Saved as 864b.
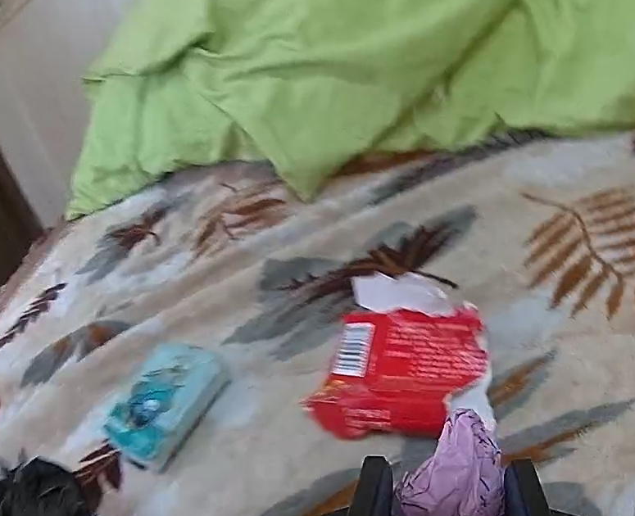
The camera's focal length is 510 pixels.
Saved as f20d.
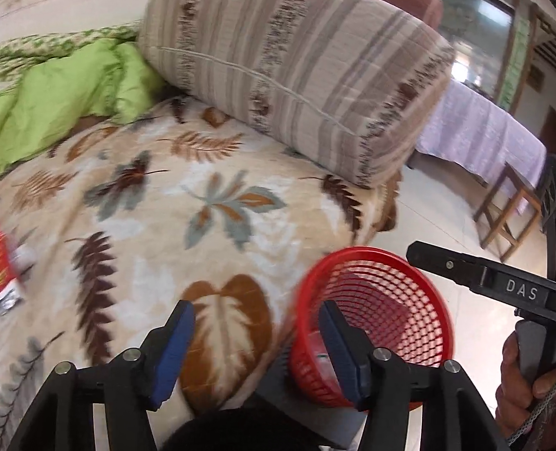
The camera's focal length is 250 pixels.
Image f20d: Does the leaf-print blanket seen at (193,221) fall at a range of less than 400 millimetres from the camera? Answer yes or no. yes
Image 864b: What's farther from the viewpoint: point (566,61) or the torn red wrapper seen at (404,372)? point (566,61)
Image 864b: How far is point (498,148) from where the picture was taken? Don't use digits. four hundred thirty-six millimetres
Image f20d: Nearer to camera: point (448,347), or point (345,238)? point (448,347)
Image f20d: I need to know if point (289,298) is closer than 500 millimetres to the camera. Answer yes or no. yes
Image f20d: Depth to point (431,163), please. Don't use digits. one thousand eight hundred twenty-nine millimetres
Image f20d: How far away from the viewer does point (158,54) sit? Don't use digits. five hundred nine millimetres
